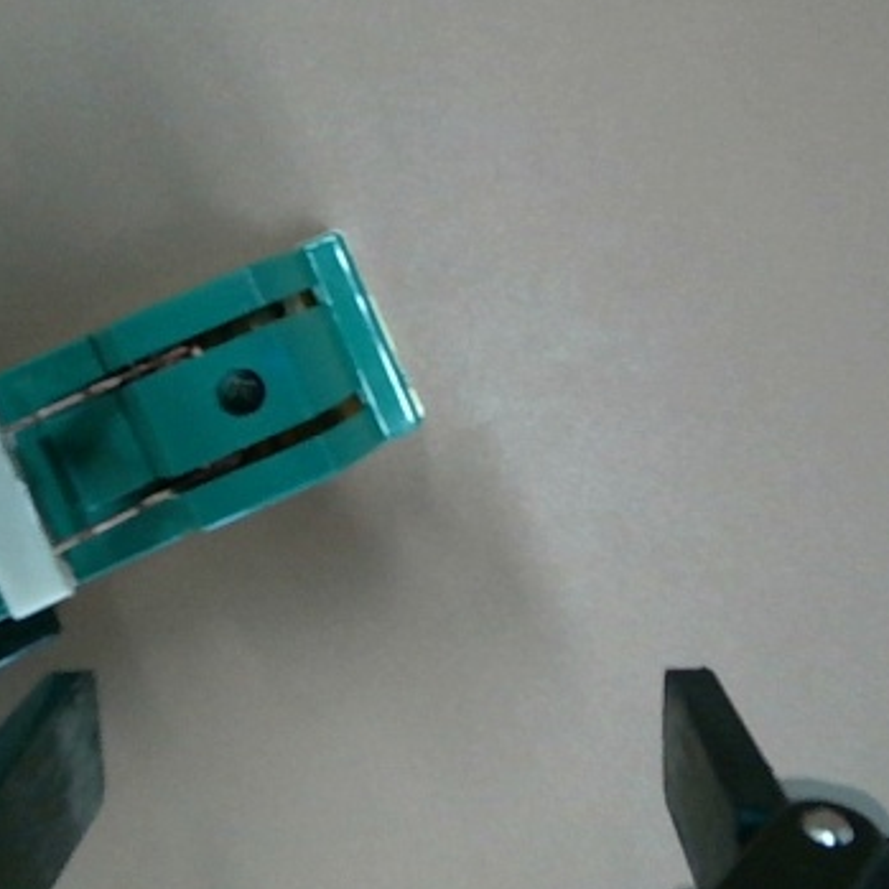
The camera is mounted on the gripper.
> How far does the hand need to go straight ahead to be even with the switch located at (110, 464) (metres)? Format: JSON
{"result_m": 0.028}
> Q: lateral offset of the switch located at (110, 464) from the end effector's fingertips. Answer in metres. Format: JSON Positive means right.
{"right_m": -0.052}
